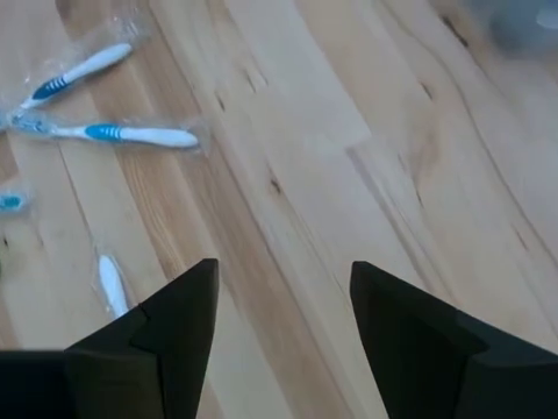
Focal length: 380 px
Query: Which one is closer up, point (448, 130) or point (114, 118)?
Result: Point (448, 130).
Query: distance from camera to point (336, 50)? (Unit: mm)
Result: 272 mm.
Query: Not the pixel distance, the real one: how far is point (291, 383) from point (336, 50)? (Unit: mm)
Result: 231 mm.
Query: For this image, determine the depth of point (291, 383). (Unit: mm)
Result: 246 mm.
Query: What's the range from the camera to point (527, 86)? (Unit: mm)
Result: 248 mm.
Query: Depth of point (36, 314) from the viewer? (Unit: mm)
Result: 281 mm.
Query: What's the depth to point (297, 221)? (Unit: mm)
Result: 260 mm.
